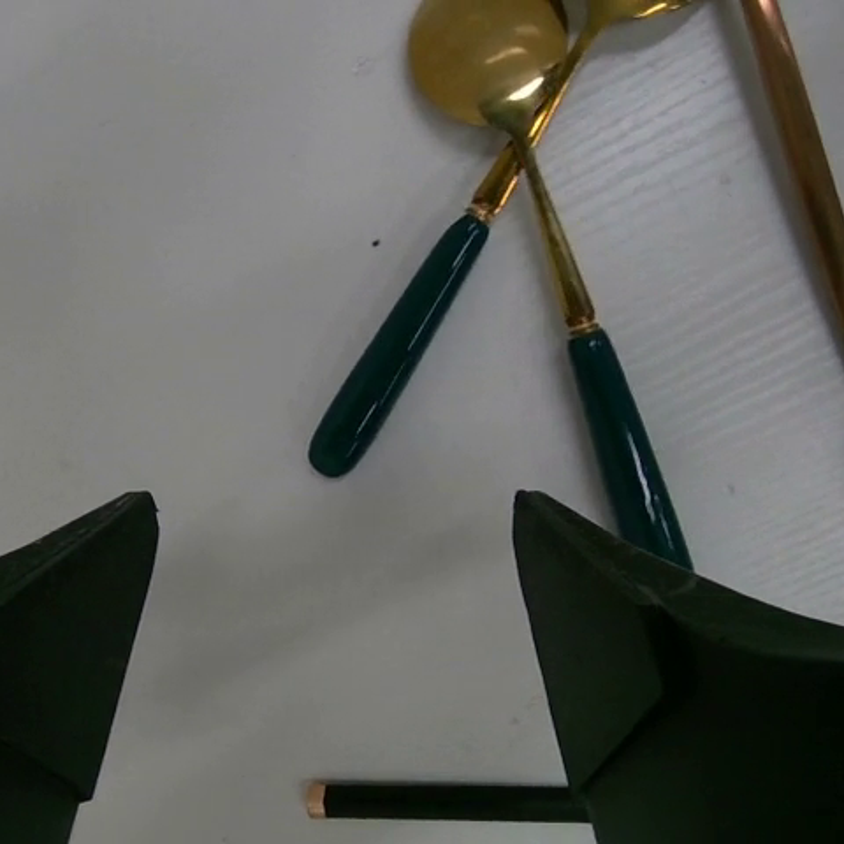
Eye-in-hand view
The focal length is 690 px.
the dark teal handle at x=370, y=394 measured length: 8.2 cm.
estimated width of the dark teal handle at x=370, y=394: 1.4 cm.
